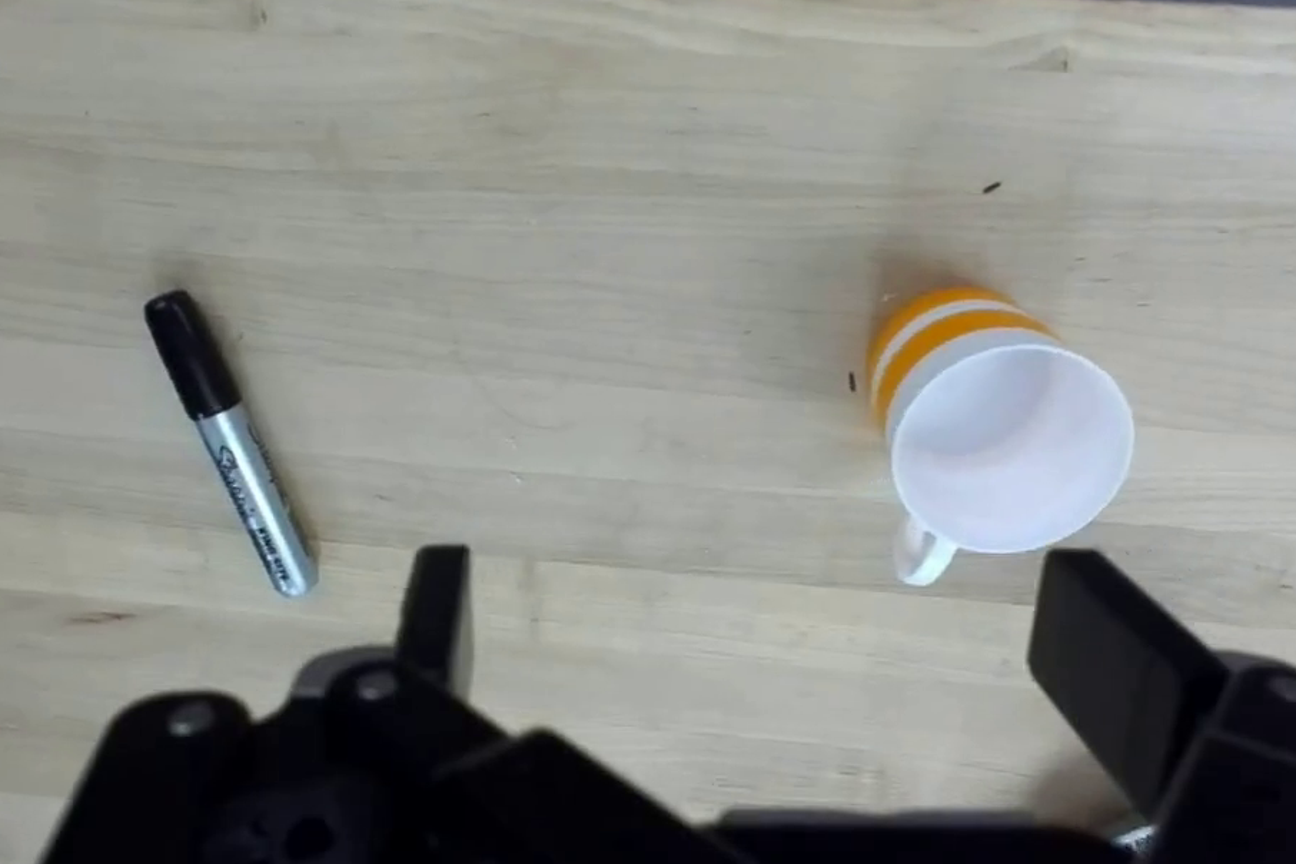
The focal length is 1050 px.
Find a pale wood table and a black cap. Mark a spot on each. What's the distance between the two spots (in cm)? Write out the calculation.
Pale wood table: at (567, 243), depth ≈ 40.5 cm
Black cap: at (192, 356), depth ≈ 42.0 cm
Offset across the image ≈ 15.6 cm
Depth offset = 42.0 - 40.5 = 1.5 cm
Straight-line distance = √(offset across the image² + depth offset²) = √(15.6² + 1.5²) = 15.7 cm
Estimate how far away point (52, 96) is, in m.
0.40
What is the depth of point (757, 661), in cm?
47.5
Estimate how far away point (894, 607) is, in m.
0.46
